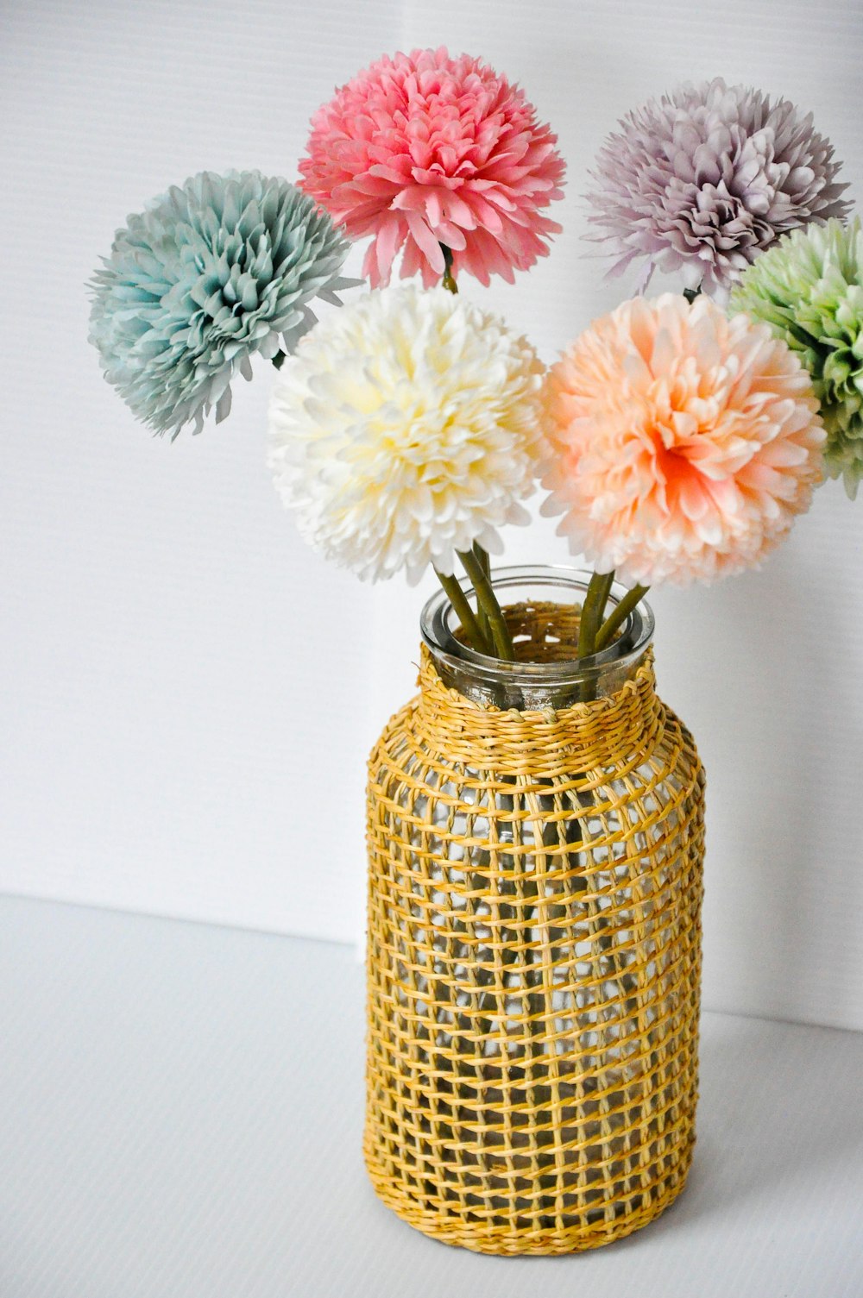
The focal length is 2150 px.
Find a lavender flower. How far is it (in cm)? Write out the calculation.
Position in the image: (710, 184)
Edge pixels: (590, 218), (832, 148)
Apparent span = √((832 - 590)² + (218 - 148)²) = 252 px
Physical span ≈ 8.0 cm
Depth = focal length × physical span / apparent span = 2150 × 8.0 / 252 = 68.3 cm
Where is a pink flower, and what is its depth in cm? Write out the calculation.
Position in the image: (678, 442)
Edge pixels: (665, 579), (696, 298)
Apparent span = √((696 - 665)² + (579 - 298)²) = 283 px
Physical span ≈ 8.0 cm
Depth = focal length × physical span / apparent span = 2150 × 8.0 / 283 = 60.8 cm
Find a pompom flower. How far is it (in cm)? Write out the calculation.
Position in the image: (407, 431)
Edge pixels: (342, 563), (467, 304)
Apparent span = √((467 - 342)² + (563 - 304)²) = 288 px
Physical span ≈ 8.2 cm
Depth = focal length × physical span / apparent span = 2150 × 8.2 / 288 = 61.2 cm
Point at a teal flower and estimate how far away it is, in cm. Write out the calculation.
Position in the image: (210, 291)
Edge pixels: (116, 387), (305, 195)
Apparent span = √((305 - 116)² + (387 - 195)²) = 269 px
Physical span ≈ 8.2 cm
Depth = focal length × physical span / apparent span = 2150 × 8.2 / 269 = 65.5 cm
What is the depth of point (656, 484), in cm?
61.4
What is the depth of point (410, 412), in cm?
60.9
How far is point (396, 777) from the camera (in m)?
0.746
